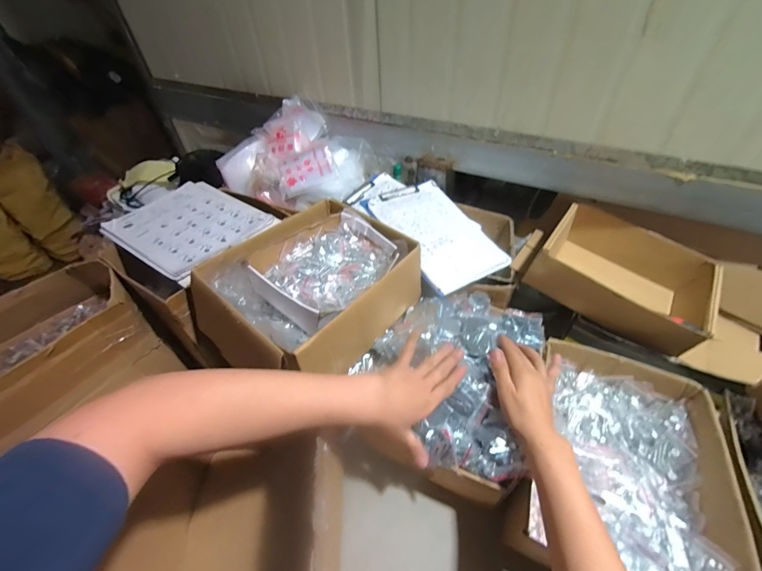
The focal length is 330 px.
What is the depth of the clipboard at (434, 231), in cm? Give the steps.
Edge pixels: (376, 176), (481, 279)
Real size ≈ 34.2 cm
Size in pixels = √((481 − 376)² + (279 − 176)²) = 147 px
Distance from the camera = focal length × real size ÷ size in pixels = 330 × 34.2 ÷ 147 = 76.8 cm
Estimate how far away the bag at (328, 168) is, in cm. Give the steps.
Edge pixels: (284, 199), (371, 148)
Real size ≈ 26.1 cm
Size in pixels = √((371 − 284)² + (199 − 148)²) = 101 px
Distance from the camera = focal length × real size ÷ size in pixels = 330 × 26.1 ÷ 101 = 85.3 cm
